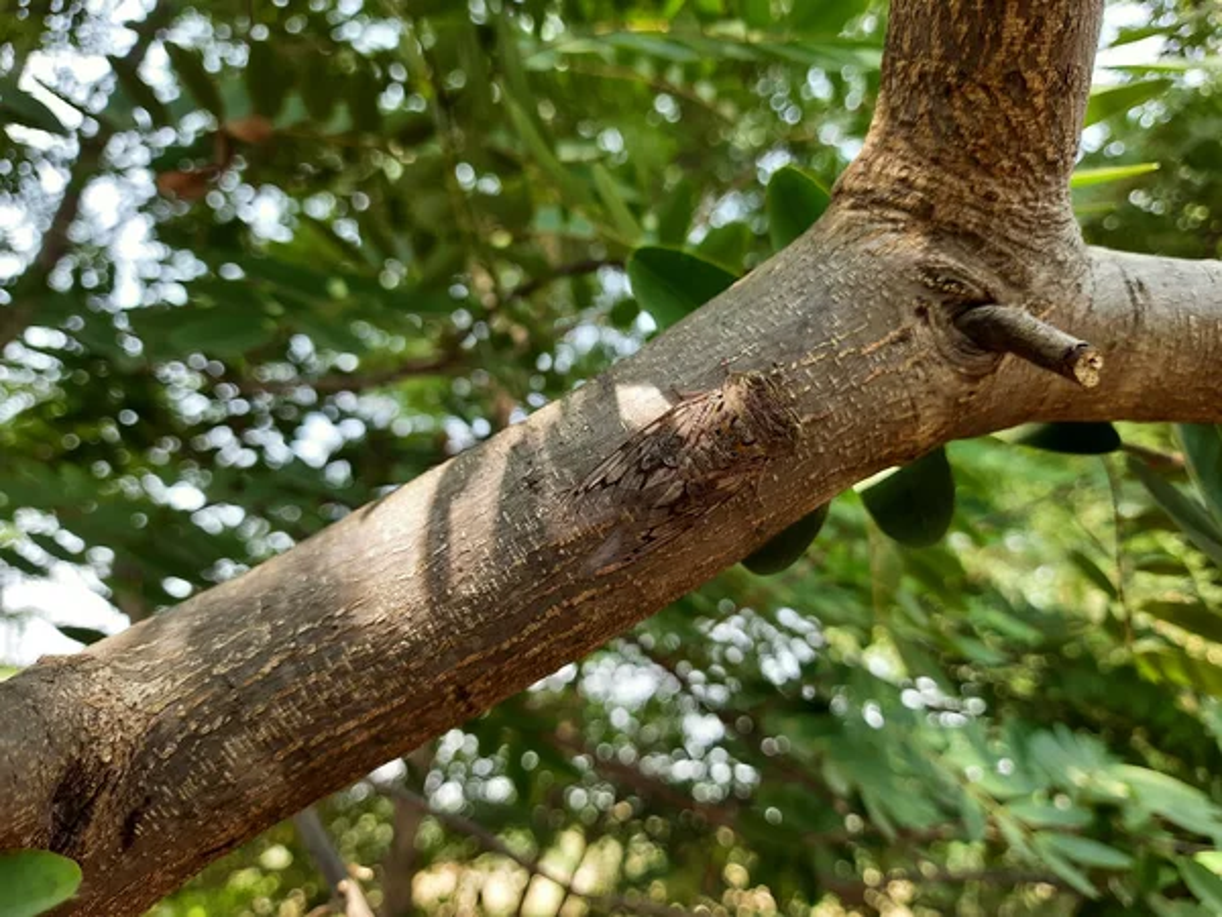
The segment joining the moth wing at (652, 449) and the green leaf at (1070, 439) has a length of 10.9 cm.
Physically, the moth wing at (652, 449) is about 2.6 cm in length.
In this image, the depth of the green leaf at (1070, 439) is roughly 33.3 cm.
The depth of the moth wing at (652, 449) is 26.3 cm.
